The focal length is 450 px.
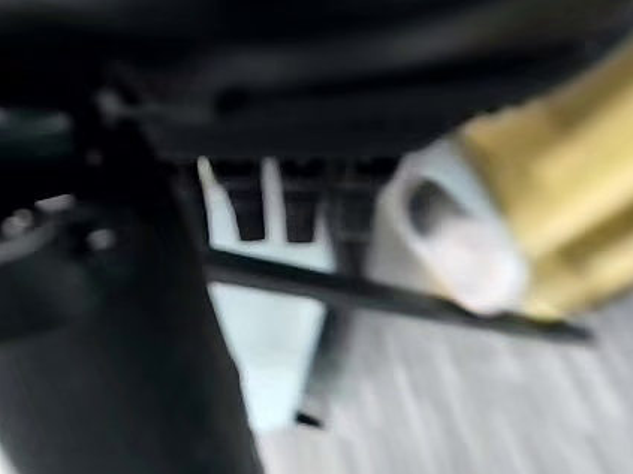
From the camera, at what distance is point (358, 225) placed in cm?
14.6

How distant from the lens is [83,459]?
0.061 meters

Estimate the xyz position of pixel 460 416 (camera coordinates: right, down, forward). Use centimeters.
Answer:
(27.9, 35.1, 89.3)

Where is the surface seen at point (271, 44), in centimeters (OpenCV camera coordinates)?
(-0.5, -2.2, 5.1)

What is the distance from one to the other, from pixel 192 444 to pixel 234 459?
1.1 cm

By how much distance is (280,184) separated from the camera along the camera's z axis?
13.0cm

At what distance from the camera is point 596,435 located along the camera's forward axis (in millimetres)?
702

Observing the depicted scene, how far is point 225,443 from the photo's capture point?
0.074 m

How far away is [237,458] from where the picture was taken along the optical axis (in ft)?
0.254

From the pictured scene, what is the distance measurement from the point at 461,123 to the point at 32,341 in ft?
0.213

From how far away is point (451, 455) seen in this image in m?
0.895

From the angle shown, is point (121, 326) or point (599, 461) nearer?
point (121, 326)

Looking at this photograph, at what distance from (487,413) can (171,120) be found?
92.5 centimetres

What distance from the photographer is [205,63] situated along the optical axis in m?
0.053

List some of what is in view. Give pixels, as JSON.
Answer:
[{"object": "pale slipper", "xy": [463, 242]}]

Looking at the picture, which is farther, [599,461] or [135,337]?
[599,461]

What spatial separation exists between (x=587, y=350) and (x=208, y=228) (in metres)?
0.757

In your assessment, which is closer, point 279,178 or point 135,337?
point 135,337
